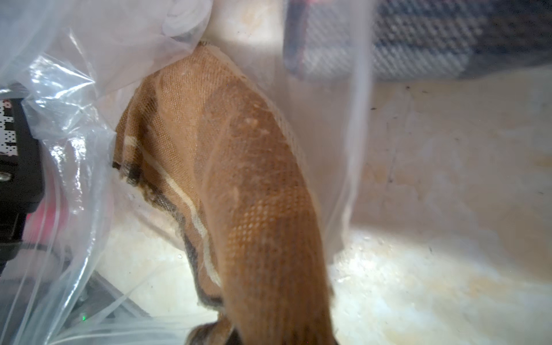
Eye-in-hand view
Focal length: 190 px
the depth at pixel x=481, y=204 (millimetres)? About 115 mm from the camera.
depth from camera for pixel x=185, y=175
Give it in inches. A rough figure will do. Looks like 7 in.
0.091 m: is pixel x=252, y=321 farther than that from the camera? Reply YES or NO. NO
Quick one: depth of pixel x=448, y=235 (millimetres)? 123 mm.
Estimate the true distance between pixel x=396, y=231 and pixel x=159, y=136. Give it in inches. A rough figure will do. Estimated: 8 in.
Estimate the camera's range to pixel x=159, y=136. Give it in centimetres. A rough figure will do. Looks like 17 cm.
